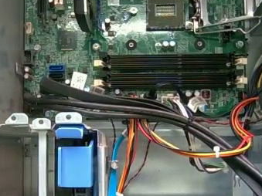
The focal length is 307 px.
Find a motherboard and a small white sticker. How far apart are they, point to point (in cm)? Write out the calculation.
Motherboard: at (173, 21), depth: about 33.8 cm
Small white sticker: at (78, 77), depth: about 27.3 cm
Offset in the image plane: about 12.4 cm
Depth offset = 33.8 - 27.3 = 6.5 cm
Distance = sqrt(offset in the image plane^2 + depth offset^2) = sqrt(12.4^2 + 6.5^2) = 14.0 cm
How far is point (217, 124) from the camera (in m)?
0.334
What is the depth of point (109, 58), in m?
0.333
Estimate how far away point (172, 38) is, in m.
0.339
